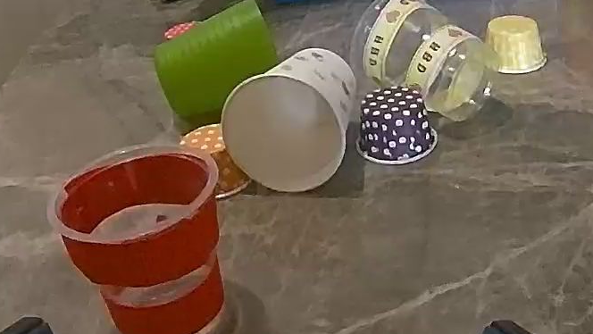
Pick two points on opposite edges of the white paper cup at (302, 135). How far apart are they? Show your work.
Actual size ≈ 6.7 cm
Opposite edges: (268, 70), (326, 180)
Apparent size = √((326 - 268)² + (180 - 70)²) = 124 px
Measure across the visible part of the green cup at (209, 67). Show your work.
Actual size ≈ 8.2 cm
Opposite edges: (163, 92), (270, 35)
Apparent size = √((270 - 163)² + (92 - 35)²) = 121 px
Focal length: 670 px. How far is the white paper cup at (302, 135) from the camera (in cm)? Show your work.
Distance = focal length · actual size / apparent size = 670 · 6.7 / 124 = 36.2 cm
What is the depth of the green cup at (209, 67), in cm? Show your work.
Distance = focal length · actual size / apparent size = 670 · 8.2 / 121 = 45.4 cm
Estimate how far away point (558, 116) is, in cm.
38.3
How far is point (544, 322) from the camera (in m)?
0.26
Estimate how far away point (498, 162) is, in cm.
35.5
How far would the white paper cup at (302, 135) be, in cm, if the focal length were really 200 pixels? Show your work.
Distance = focal length · actual size / apparent size = 200 · 6.7 / 124 = 10.8 cm
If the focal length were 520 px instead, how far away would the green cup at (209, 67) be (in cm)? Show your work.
Distance = focal length · actual size / apparent size = 520 · 8.2 / 121 = 35.2 cm
